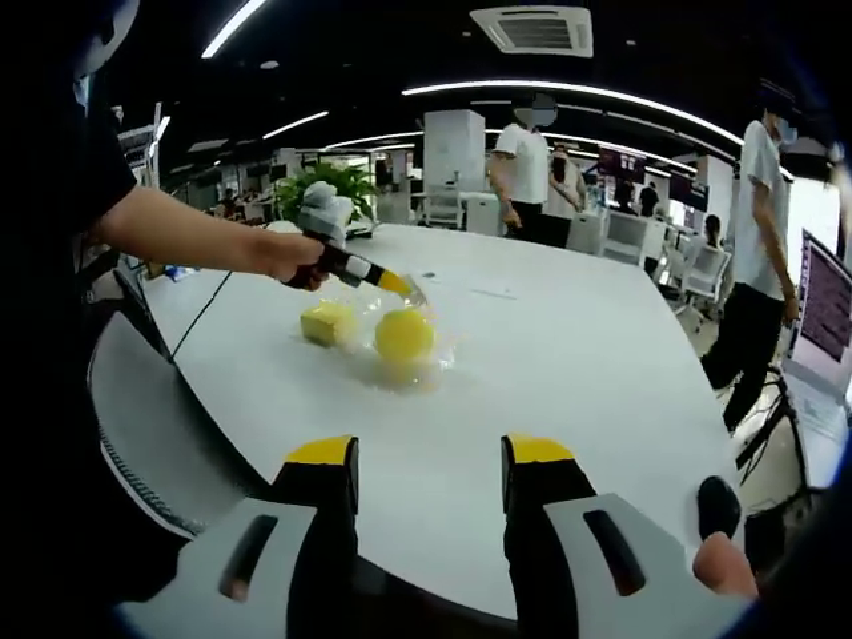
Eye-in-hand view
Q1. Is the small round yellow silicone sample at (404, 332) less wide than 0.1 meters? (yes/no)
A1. yes

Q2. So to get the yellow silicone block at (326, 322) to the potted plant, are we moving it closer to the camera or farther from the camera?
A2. farther

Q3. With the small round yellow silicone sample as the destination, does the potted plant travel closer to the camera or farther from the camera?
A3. closer

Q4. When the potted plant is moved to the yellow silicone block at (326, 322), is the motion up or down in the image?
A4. down

